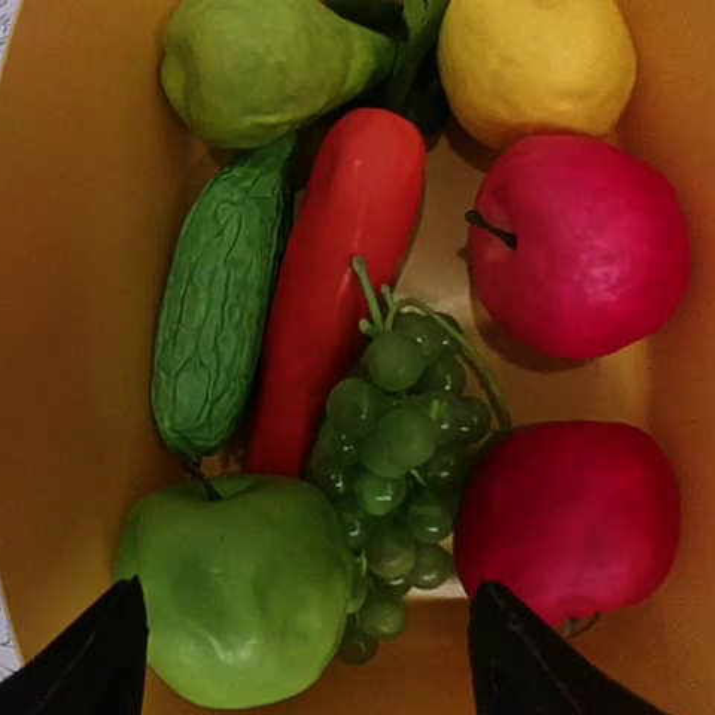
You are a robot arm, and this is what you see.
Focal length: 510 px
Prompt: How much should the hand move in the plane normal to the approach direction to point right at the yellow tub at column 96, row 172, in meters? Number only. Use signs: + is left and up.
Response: (0.070, 0.076)

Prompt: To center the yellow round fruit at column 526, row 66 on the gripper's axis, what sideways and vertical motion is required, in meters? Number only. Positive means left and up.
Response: (-0.068, 0.111)

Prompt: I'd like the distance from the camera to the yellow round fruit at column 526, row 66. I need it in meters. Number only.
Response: 0.130

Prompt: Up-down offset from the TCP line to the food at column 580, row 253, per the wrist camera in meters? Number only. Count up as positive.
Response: 0.059

